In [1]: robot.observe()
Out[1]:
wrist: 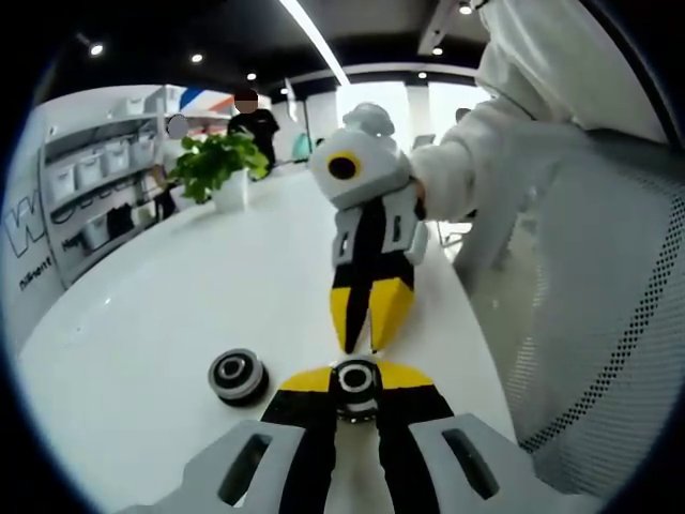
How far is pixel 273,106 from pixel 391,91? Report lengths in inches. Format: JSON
{"value_in": 106.8}
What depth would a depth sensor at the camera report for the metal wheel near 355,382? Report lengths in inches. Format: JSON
{"value_in": 4.6}
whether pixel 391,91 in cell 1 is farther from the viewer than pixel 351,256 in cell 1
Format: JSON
{"value": true}
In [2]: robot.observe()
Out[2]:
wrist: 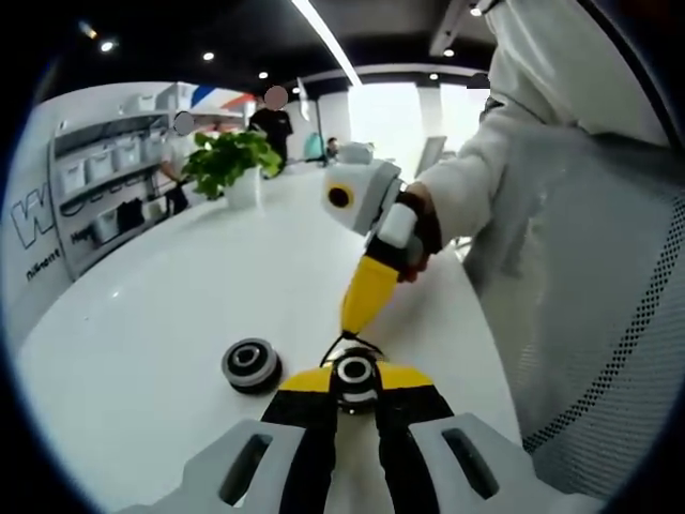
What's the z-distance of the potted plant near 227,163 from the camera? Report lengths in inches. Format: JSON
{"value_in": 23.7}
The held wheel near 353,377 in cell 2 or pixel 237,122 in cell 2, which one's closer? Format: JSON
{"value": "held wheel near 353,377 in cell 2"}
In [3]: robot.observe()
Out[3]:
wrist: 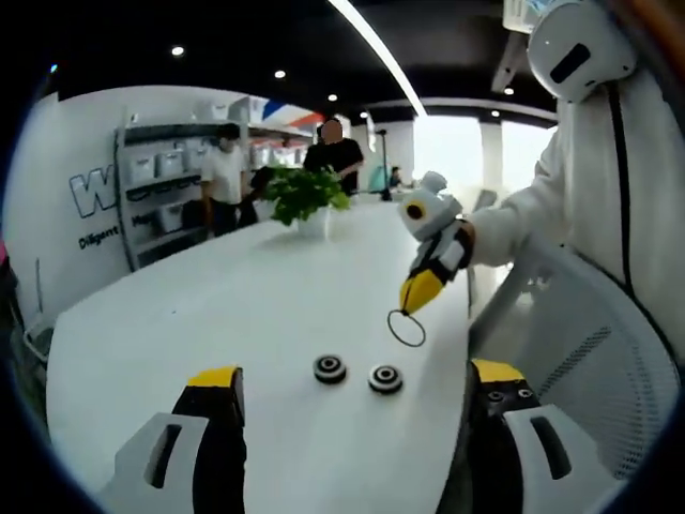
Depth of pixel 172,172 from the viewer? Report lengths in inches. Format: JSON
{"value_in": 57.4}
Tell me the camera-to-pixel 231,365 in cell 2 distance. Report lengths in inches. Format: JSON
{"value_in": 5.0}
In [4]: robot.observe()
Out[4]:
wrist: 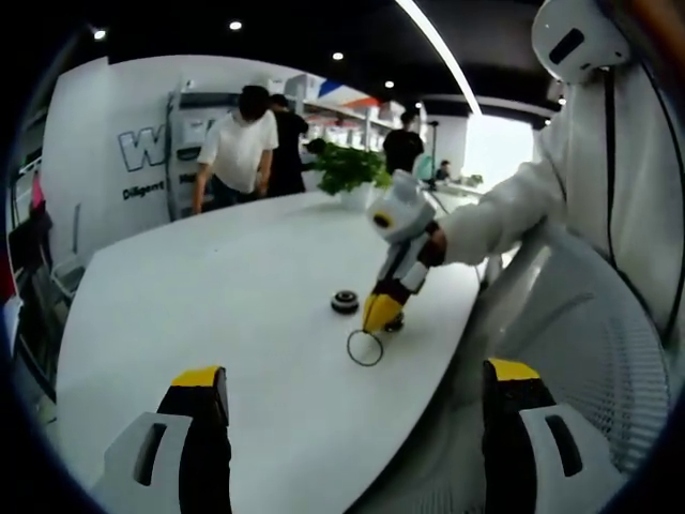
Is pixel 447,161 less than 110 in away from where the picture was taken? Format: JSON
{"value": false}
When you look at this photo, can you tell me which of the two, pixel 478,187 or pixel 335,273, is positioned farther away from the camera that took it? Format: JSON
{"value": "pixel 478,187"}
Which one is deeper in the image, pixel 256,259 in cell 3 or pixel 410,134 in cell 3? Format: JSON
{"value": "pixel 410,134 in cell 3"}
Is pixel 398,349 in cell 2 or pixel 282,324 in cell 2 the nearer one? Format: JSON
{"value": "pixel 398,349 in cell 2"}
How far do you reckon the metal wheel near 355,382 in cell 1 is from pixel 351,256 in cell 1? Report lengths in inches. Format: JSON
{"value_in": 3.9}
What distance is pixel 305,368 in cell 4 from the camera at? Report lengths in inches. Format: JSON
{"value_in": 9.4}
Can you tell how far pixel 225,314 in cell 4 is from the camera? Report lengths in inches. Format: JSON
{"value_in": 12.3}
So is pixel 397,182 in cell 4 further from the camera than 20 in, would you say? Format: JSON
{"value": false}
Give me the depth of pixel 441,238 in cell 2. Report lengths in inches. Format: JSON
{"value_in": 8.7}
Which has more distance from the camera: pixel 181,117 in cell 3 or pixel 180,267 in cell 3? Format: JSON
{"value": "pixel 181,117 in cell 3"}
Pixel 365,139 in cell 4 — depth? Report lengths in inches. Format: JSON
{"value_in": 131.3}
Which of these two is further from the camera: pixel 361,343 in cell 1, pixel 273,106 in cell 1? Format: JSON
{"value": "pixel 273,106 in cell 1"}
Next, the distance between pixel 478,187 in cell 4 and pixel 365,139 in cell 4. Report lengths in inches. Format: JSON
{"value_in": 87.5}
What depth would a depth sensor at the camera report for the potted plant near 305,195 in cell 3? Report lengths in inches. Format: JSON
{"value_in": 32.3}
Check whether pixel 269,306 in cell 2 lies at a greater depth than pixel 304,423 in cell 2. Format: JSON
{"value": true}
